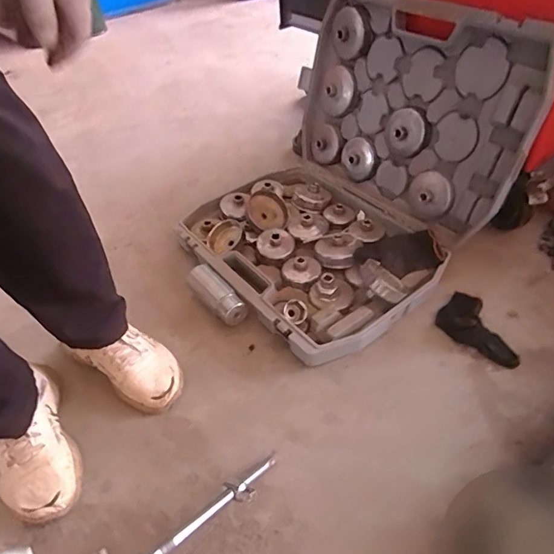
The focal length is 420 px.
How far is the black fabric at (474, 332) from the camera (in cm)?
72.1
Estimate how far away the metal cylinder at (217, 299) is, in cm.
79.1
